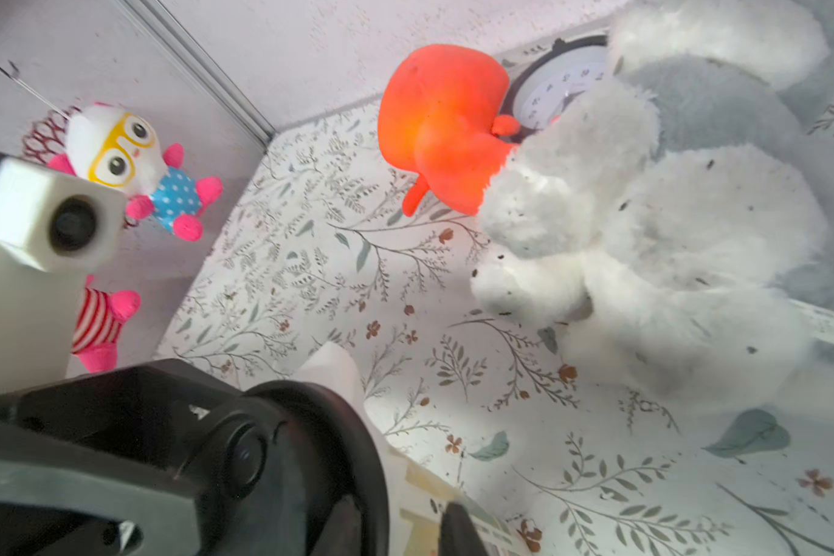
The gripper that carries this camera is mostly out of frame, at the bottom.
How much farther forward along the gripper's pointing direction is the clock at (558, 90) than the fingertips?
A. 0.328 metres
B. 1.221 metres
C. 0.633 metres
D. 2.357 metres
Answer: A
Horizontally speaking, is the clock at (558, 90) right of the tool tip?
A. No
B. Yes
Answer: B
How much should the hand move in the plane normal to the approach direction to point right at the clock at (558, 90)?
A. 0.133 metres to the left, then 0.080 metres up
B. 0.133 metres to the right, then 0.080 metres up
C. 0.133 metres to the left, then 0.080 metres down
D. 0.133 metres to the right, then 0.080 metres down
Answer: B
